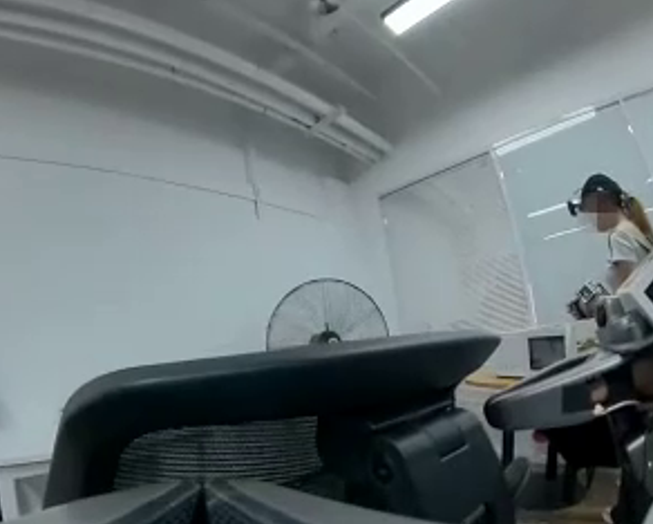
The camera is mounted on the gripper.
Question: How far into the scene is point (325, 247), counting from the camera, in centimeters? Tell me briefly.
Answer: Point (325, 247) has a depth from the camera of 312.0 cm.

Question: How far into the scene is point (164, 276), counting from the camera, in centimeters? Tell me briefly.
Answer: Point (164, 276) has a depth from the camera of 178.0 cm.

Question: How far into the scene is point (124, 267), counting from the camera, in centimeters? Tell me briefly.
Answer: Point (124, 267) has a depth from the camera of 159.6 cm.

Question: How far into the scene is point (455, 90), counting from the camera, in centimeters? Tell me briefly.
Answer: Point (455, 90) has a depth from the camera of 323.3 cm.

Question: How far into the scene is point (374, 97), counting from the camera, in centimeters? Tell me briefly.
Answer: Point (374, 97) has a depth from the camera of 351.1 cm.

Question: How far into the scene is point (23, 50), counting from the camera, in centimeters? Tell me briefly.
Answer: Point (23, 50) has a depth from the camera of 143.4 cm.

